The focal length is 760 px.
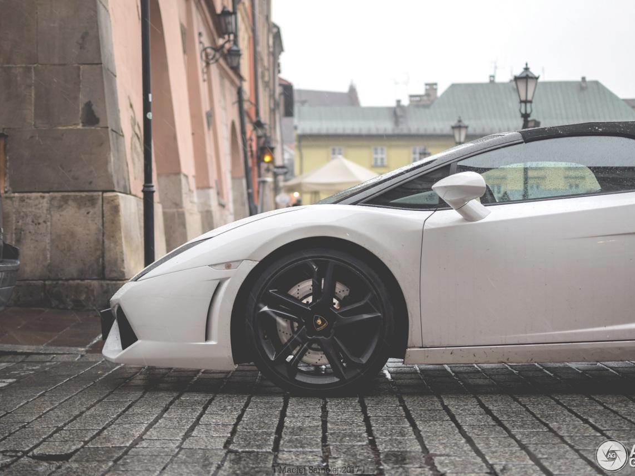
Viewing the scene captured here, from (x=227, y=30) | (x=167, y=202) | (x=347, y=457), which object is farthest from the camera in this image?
(x=227, y=30)

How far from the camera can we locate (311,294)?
3678mm

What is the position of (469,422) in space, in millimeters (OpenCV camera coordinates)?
(647, 785, 3236)

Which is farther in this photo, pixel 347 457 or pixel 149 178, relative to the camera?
pixel 149 178

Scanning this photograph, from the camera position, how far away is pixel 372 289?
3.65 m

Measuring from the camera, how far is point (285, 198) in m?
35.0

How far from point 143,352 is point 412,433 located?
56.7 inches

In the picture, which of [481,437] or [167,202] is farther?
[167,202]

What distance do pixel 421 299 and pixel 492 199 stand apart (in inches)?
24.9

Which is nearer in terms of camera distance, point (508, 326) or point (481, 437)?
point (481, 437)

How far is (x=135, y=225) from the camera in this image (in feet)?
26.0

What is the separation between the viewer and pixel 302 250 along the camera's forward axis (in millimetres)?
3717

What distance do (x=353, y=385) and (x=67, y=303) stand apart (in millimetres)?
4434

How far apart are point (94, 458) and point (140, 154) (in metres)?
6.68

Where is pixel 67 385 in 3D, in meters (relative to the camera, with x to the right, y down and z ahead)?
(-1.40, 0.82, 4.26)

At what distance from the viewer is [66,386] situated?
13.8ft

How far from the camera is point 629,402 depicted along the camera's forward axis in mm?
3564

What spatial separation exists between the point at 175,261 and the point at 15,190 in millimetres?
4236

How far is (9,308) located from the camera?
701 centimetres

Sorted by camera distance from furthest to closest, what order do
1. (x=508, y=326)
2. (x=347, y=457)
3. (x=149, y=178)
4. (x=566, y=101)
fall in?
(x=566, y=101) > (x=149, y=178) > (x=508, y=326) > (x=347, y=457)

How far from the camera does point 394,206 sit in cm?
382

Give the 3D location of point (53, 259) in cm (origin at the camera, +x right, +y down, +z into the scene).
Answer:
(-254, 21, 733)

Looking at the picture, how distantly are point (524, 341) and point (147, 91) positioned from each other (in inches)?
191
